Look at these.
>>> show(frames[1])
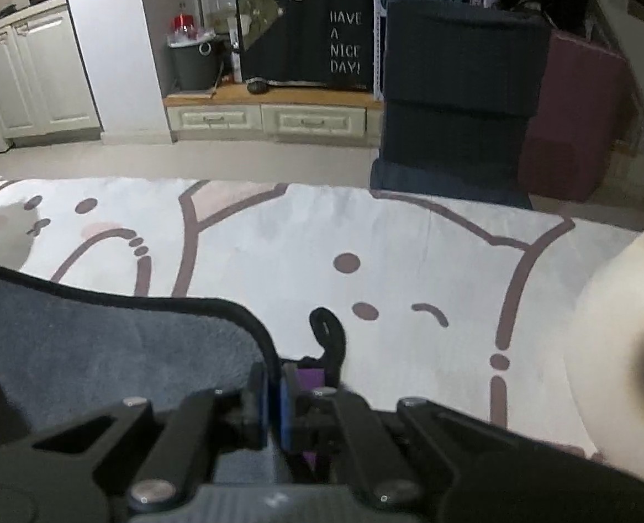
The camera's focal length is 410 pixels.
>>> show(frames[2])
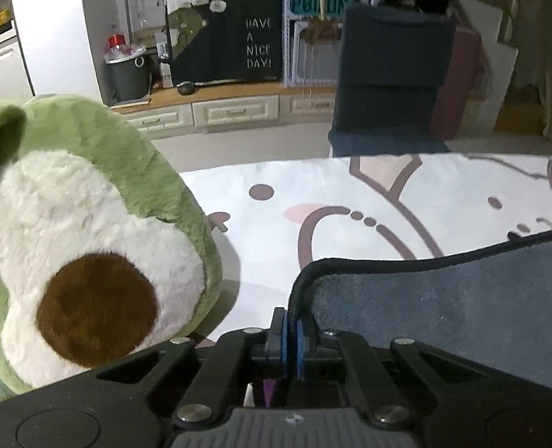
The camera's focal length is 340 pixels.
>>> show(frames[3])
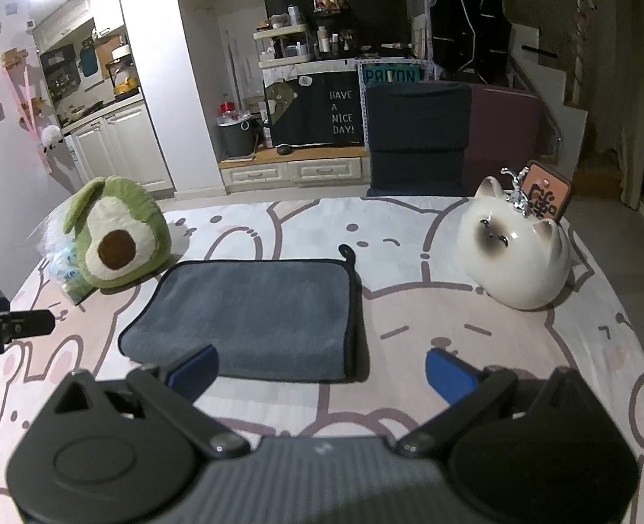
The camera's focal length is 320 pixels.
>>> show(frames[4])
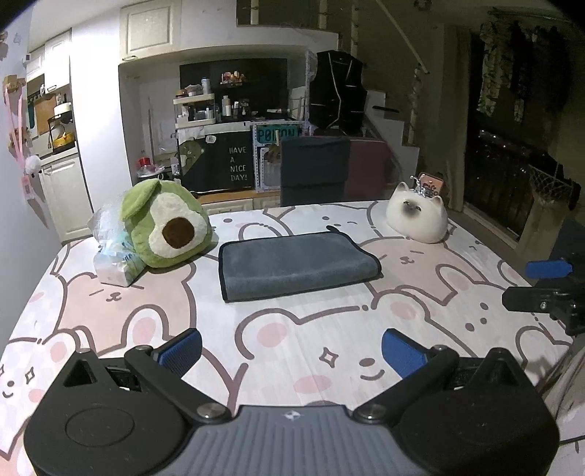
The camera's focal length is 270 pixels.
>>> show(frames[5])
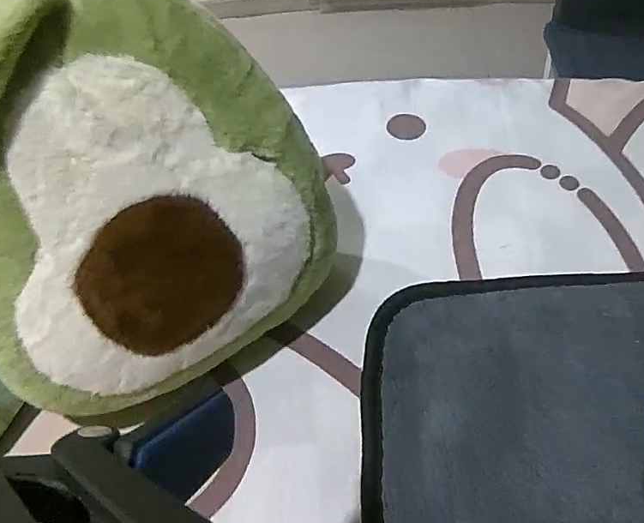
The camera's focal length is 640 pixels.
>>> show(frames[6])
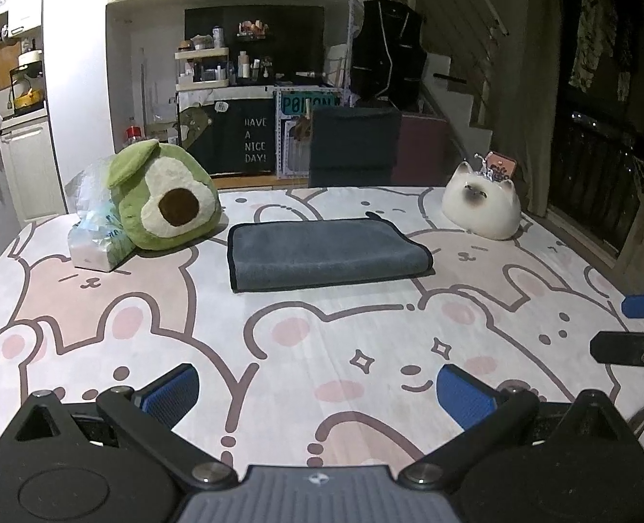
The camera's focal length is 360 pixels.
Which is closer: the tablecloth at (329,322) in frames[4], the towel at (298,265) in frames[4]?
The nearer one is the tablecloth.

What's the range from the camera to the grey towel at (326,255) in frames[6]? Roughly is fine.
56 cm from the camera.

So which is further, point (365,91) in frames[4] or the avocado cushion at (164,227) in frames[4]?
Point (365,91) in frames[4] is further.

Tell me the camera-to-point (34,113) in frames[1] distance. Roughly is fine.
Looks like 197 cm.

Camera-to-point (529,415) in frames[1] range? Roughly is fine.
It's roughly 22 cm from the lens.

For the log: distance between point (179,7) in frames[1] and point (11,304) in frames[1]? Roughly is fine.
Roughly 219 cm.

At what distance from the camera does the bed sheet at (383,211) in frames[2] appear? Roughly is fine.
That's 31 cm.

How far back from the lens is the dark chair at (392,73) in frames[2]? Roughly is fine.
Depth: 91 cm.

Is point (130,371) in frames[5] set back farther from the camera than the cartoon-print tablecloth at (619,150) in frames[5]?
no

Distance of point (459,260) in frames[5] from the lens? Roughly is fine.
I'd say 33 cm.

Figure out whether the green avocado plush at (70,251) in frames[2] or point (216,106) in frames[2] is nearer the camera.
The green avocado plush at (70,251) in frames[2] is closest.

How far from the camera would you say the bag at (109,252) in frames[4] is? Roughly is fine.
Estimated at 45 cm.

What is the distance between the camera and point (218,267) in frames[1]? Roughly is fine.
Maybe 30 cm.

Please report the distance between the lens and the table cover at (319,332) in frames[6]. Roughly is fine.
43 cm or so.

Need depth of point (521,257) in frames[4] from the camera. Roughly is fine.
195 cm, roughly.

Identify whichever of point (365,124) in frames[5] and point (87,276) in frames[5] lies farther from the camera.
Looks like point (365,124) in frames[5].

